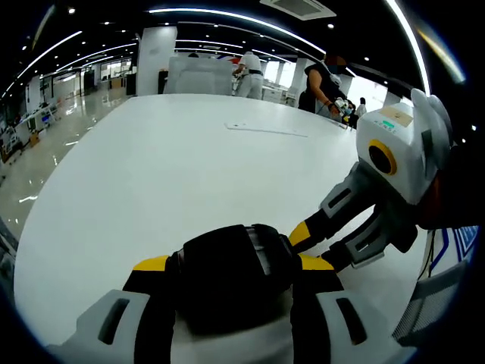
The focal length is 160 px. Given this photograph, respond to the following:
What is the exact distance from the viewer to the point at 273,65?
5.293m

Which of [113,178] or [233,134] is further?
[233,134]

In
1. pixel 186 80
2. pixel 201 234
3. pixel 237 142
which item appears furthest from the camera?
pixel 186 80

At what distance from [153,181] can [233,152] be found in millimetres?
180

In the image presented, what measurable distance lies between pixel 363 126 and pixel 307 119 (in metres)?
0.926

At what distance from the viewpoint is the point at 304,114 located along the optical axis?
1007 mm

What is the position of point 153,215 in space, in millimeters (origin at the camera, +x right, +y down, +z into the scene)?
(-110, 39, 183)

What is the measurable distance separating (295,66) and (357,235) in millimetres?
7005

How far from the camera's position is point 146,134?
0.351 metres

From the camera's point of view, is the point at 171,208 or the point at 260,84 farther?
the point at 260,84

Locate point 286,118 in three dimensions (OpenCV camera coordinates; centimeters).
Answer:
(24.9, -34.4, 74.1)

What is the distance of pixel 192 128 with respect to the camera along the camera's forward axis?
16.29 inches

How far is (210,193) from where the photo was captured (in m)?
0.233

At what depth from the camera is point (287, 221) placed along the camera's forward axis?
216mm

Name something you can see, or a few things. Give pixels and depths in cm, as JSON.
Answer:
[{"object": "case", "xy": [235, 276], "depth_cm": 6.6}]

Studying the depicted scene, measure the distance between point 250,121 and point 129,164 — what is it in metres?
0.434

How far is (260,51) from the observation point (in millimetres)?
4939

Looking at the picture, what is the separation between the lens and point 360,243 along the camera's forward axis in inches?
3.87
